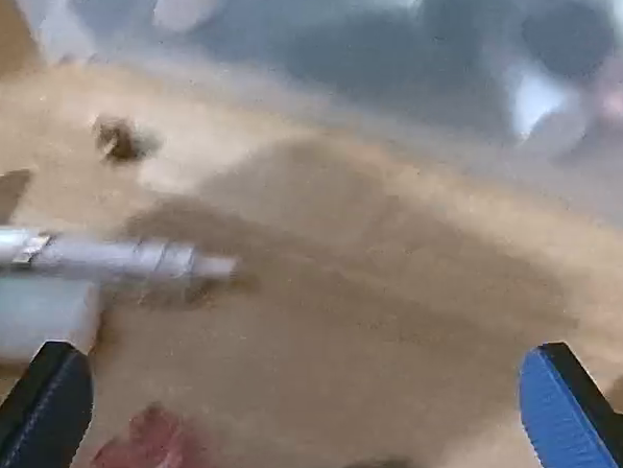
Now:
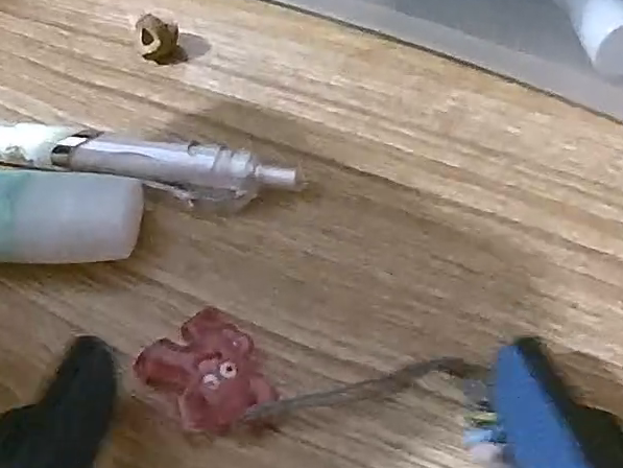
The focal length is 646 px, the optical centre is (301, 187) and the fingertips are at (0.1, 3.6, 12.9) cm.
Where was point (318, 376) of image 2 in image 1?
out of view
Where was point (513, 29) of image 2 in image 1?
[451, 114]
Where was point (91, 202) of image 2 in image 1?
[53, 305]
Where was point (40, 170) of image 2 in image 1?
[6, 276]
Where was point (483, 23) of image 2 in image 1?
[422, 109]
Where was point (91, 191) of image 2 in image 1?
[53, 296]
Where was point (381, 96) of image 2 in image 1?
[322, 188]
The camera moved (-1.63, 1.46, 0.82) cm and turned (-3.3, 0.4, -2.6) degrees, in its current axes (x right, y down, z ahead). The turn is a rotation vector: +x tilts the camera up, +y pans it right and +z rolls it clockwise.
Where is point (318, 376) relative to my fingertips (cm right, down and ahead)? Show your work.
In image 1: out of view, so can't triangulate
Depth by eye ≈ 12.6 cm
Right of the camera = (x − centre x) × depth ÷ focal length = (318 − 301) × 12.6 ÷ 646 = 0.3 cm
Down from the camera = (y − centre y) × depth ÷ focal length = (376 − 187) × 12.6 ÷ 646 = 3.7 cm
From the fingertips = (right, down, depth) − fingertips = (0.3, 3.7, 12.6) − (0.1, 3.6, 12.9) = (0.2, 0.1, -0.3) cm
Between the fingers? yes
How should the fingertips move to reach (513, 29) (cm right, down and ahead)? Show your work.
In image 1: (451, 114)
Lens distortion: too large to triangulate
Depth by eye ≈ 15.7 cm
Right of the camera ≈ 5.5 cm
Down from the camera ≈ -4.1 cm
From the fingertips = (right, down, depth) − fingertips = (5.5, -4.1, 15.7) − (0.1, 3.6, 12.9) = (5.4, -7.7, 2.8) cm
Between the fingers? no
